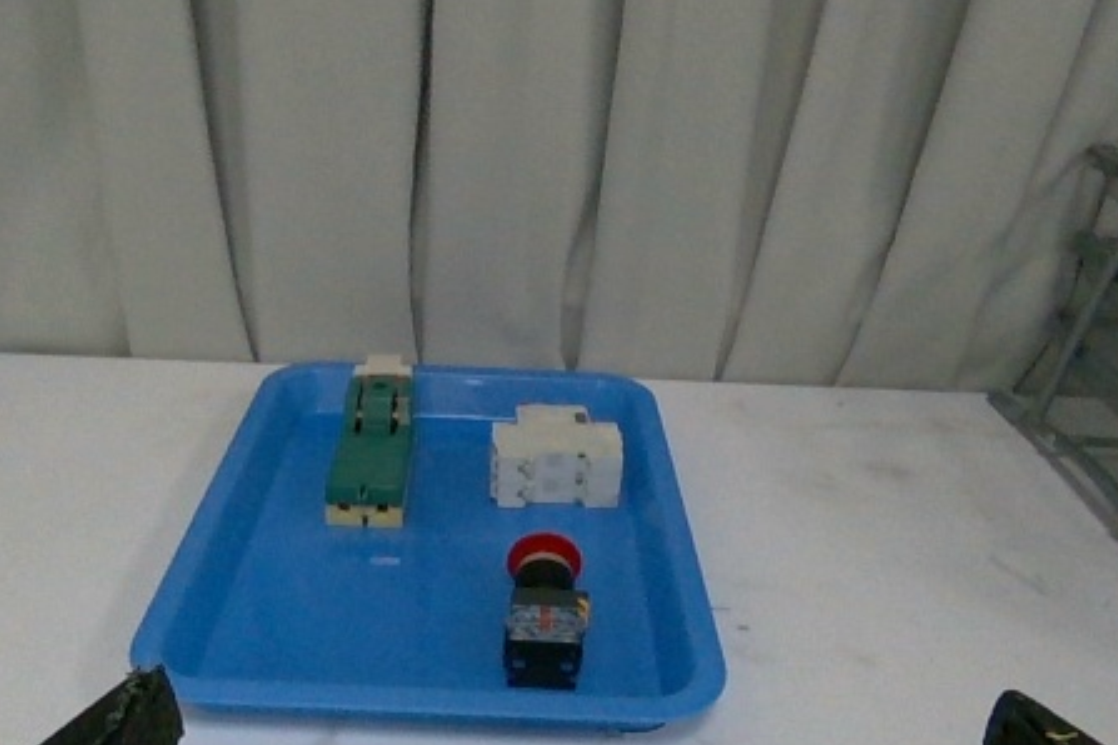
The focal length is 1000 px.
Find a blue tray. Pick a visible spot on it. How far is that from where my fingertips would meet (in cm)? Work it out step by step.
Where the fingertips would meet: at (561, 682), depth ≈ 10.2 cm
Blue tray: at (278, 606), depth ≈ 51.4 cm
Ahead = object depth − fingertip depth = 51.4 − 10.2 = 41.2 cm
Right of the fingertips ≈ -10.9 cm
Down from the fingertips ≈ 4.8 cm
Total distance = √(ahead² + right² + down²) = √(41.2² + (-10.9)² + 4.8²) = 42.9 cm
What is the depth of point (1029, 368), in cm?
72.3
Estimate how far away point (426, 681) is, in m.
0.47
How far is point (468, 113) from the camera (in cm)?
62.5
